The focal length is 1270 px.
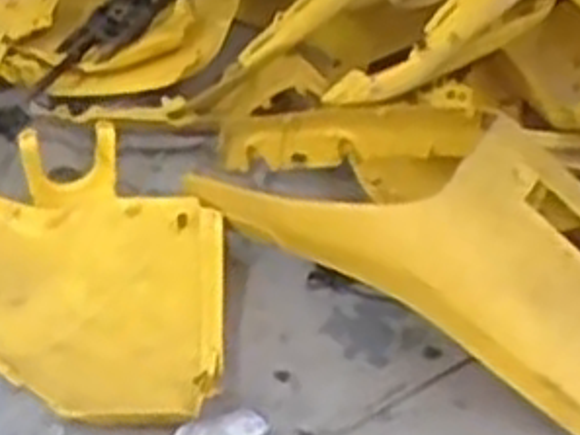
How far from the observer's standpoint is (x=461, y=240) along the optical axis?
117.5cm

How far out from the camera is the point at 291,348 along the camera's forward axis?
4.270ft

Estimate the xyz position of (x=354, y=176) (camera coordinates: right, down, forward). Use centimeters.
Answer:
(7.5, -4.8, 149.2)

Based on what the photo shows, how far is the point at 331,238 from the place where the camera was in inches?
48.27

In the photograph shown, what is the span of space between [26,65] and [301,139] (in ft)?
1.415

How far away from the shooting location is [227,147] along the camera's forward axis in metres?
1.528

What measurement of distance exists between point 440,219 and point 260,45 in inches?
18.36

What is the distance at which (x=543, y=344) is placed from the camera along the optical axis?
3.861 feet

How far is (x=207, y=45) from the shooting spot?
1617 mm

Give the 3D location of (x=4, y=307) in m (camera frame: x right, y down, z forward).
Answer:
(-0.300, 0.095, 1.320)

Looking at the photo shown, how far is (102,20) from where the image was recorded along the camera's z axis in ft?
5.696

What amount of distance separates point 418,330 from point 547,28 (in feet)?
1.660

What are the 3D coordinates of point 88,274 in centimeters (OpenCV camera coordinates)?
(-21.6, 6.1, 135.0)

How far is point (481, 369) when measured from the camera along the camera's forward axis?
1235 millimetres

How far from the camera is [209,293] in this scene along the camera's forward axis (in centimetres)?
130.4
